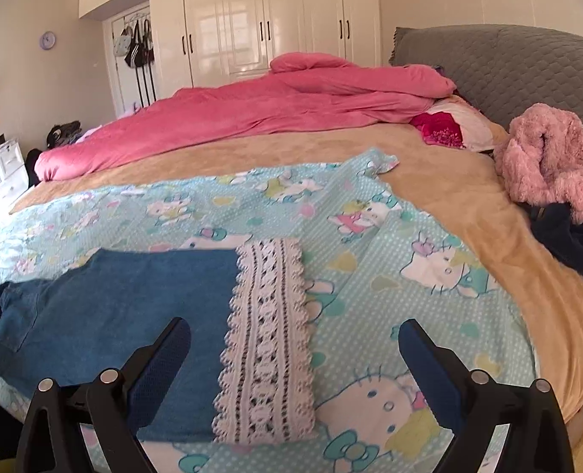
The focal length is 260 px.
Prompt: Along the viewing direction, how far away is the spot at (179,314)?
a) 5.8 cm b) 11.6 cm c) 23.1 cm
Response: c

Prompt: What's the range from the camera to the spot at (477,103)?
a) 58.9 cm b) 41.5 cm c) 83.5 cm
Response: c

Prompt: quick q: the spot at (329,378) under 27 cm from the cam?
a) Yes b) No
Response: a

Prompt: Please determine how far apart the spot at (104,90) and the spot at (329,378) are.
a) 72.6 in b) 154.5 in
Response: b

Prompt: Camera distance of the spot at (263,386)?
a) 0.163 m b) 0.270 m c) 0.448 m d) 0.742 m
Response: a

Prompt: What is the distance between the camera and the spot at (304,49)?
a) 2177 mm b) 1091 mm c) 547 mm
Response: a

